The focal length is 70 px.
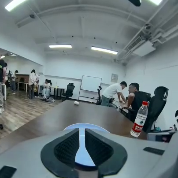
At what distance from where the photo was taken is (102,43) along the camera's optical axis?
296.5 cm

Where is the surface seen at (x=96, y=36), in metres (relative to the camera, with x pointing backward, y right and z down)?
(-2.695, 0.394, -2.419)

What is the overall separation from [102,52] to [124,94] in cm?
274.6

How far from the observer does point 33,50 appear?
9.259ft

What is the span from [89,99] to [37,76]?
3271 mm

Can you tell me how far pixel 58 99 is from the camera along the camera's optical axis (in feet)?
12.14

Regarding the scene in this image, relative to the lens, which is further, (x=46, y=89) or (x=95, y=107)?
(x=46, y=89)

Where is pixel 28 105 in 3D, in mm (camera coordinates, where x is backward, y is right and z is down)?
(-1854, -2244, 590)

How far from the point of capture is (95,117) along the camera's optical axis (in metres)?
0.54

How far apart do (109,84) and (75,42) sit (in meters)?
3.05

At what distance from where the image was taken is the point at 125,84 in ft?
6.64

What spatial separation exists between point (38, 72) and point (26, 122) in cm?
422.3

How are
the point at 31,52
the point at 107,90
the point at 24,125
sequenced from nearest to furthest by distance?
1. the point at 24,125
2. the point at 107,90
3. the point at 31,52

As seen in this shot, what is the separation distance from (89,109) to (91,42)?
338.5cm

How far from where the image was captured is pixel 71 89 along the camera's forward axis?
145.36 inches

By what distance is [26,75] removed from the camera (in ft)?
12.99

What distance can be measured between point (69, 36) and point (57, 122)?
378.8 cm

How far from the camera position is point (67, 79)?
13.734 feet

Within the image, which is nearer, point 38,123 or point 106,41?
point 38,123

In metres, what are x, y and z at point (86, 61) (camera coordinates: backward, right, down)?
(-4.173, -0.137, -1.786)

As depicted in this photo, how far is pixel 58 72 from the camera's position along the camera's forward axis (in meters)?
4.14

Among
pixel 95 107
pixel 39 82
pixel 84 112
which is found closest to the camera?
pixel 84 112
